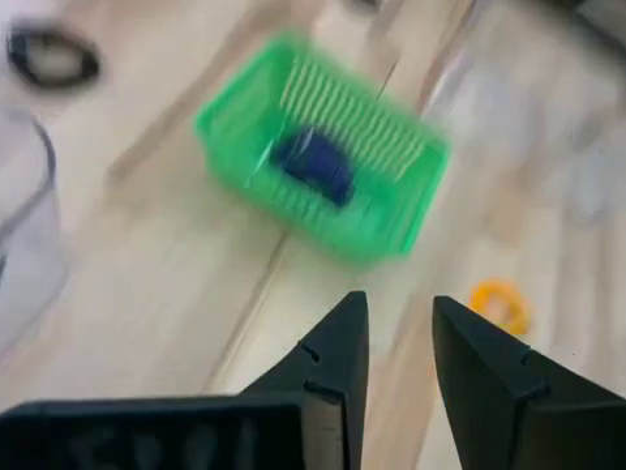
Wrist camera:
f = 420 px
If I tell a helper to swap the orange spring keychain at (492, 289) with the black spring keychain at (34, 41), in which direction would they carry the orange spring keychain at (492, 289) across the image, left or right? Answer: left
In the image, which direction should the orange spring keychain at (492, 289) be nudged to increase its distance from the black spring keychain at (34, 41), right or left? Answer: right
